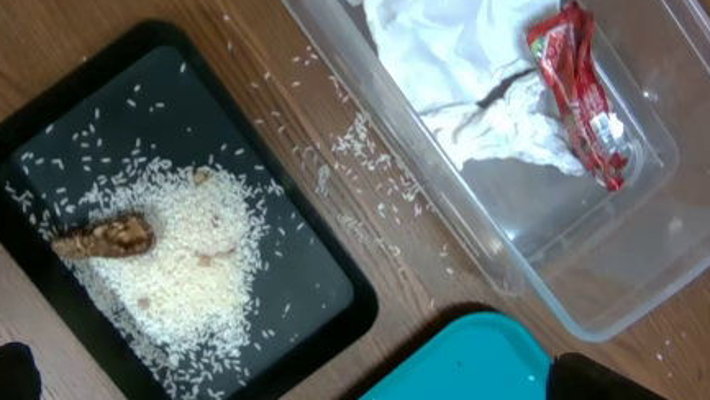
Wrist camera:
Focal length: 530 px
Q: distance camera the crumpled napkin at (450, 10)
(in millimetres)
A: About 385 millimetres
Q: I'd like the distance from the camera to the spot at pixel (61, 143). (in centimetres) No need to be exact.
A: About 37 centimetres
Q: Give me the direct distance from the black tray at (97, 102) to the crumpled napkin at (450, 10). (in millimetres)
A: About 265 millimetres
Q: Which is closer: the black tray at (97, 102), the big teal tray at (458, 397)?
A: The black tray
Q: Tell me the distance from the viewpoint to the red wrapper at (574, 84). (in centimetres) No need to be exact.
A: About 40 centimetres
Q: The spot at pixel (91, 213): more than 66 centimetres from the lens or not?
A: No
